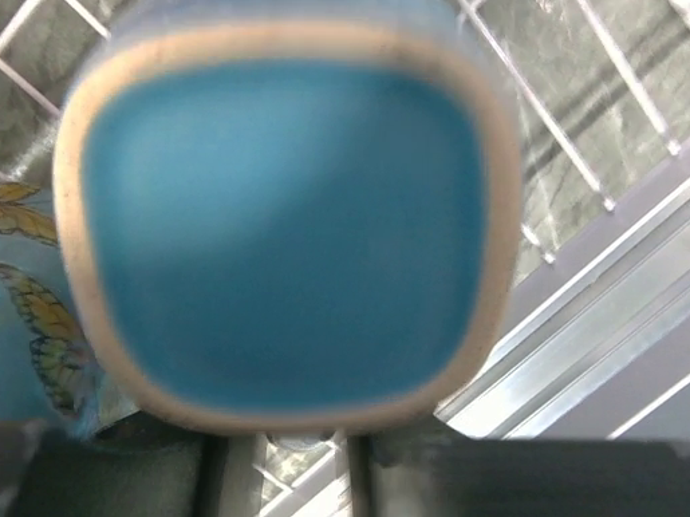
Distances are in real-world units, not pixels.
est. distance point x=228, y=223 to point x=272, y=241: 0.6 centimeters
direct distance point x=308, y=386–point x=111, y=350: 2.8 centimeters
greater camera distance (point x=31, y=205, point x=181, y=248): Point x=31, y=205
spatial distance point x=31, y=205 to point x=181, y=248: 9.3 centimeters
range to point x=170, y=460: 7.0 centimeters
